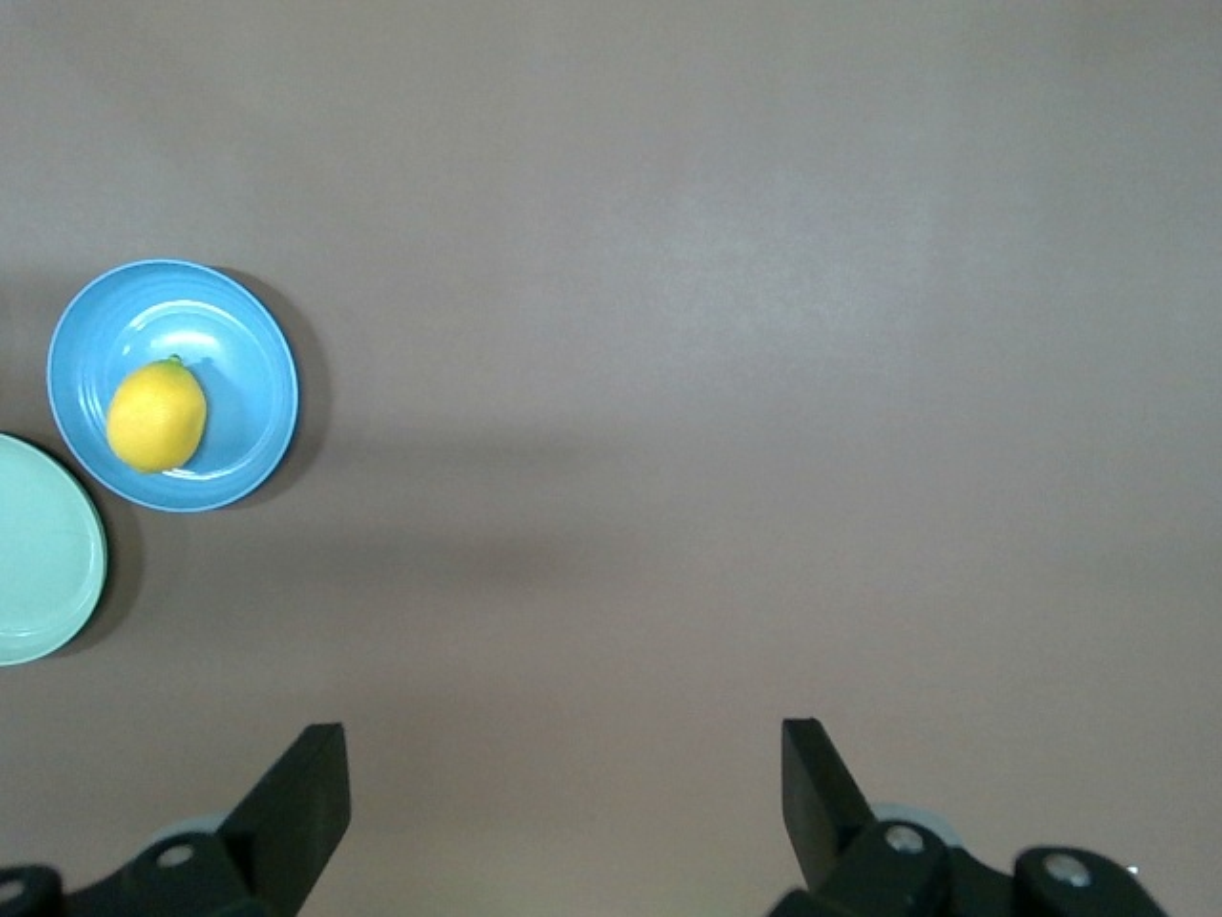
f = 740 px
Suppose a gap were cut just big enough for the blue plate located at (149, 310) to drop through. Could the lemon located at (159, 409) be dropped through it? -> Yes
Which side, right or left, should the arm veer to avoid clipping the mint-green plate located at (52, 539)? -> Right
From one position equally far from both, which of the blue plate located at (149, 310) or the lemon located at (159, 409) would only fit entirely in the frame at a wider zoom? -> The blue plate
